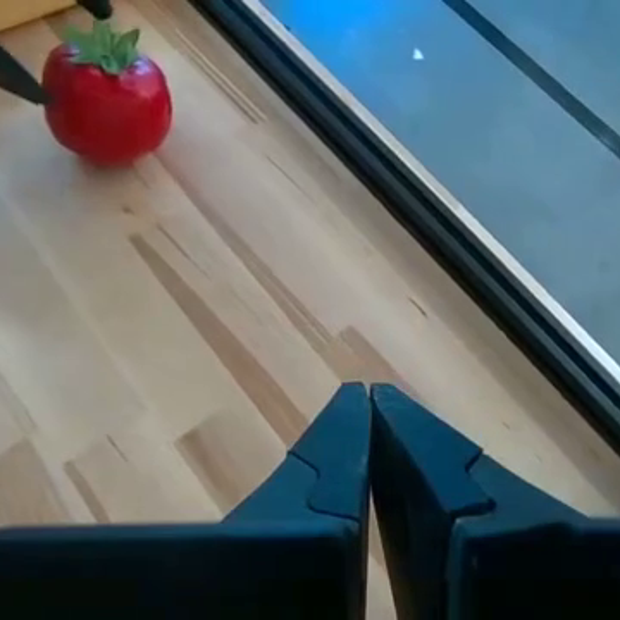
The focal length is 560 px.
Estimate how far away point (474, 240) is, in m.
0.335
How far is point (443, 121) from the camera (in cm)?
160.9
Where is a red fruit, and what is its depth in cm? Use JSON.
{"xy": [109, 109], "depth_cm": 28.9}
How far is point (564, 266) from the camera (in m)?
1.458
